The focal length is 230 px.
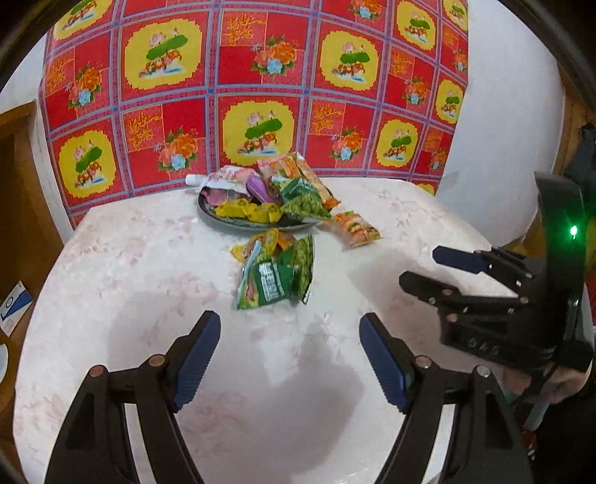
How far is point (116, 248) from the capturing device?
0.683 ft

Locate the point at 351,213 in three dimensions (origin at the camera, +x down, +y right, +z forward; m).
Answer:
(-0.047, 0.074, 0.259)

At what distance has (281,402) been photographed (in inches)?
4.66

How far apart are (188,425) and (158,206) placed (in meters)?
0.278

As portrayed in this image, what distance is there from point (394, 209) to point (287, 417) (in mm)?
316

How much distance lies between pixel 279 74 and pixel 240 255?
275mm

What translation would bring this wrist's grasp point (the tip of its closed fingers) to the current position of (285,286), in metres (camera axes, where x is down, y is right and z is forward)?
(-0.010, -0.002, 0.034)

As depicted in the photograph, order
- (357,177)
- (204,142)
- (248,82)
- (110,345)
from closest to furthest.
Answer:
1. (110,345)
2. (248,82)
3. (204,142)
4. (357,177)

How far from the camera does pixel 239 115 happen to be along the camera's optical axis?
11.44 inches

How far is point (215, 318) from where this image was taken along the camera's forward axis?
0.359 feet

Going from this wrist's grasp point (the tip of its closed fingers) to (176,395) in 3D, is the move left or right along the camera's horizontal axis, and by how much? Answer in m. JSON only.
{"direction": "left", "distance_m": 0.038}

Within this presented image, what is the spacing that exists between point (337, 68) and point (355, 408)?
0.431 meters

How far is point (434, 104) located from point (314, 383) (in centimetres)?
56.4

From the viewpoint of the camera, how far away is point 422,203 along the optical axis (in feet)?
1.127

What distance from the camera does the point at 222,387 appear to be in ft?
0.398

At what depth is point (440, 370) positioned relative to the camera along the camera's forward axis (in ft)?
0.205

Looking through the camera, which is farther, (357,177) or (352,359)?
(357,177)

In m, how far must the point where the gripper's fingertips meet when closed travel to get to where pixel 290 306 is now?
0.047

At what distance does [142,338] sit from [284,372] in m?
0.108

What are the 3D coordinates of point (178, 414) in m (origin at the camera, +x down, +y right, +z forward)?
(0.098, -0.067, 0.101)

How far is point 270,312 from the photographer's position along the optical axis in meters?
0.171

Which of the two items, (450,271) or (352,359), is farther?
(450,271)

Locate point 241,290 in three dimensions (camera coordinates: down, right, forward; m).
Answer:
(0.029, -0.036, 0.171)

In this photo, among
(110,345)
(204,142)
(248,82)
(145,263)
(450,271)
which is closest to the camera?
(110,345)

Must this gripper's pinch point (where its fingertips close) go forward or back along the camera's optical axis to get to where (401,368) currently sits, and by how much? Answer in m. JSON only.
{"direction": "back", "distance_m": 0.062}

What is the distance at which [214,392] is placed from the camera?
0.118 m

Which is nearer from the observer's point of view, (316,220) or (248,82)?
(316,220)
